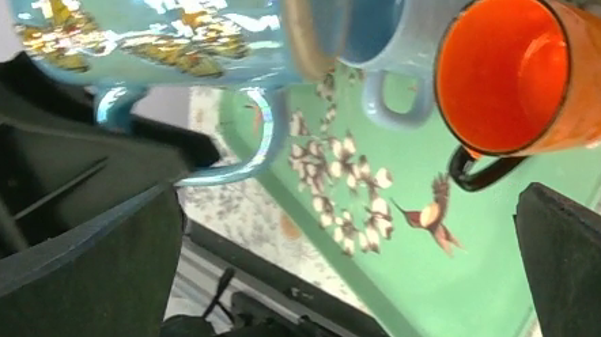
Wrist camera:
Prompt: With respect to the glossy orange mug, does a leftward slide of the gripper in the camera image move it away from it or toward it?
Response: away from it

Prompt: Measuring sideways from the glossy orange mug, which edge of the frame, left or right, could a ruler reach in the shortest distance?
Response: right

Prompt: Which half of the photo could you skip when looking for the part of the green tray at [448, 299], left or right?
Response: left

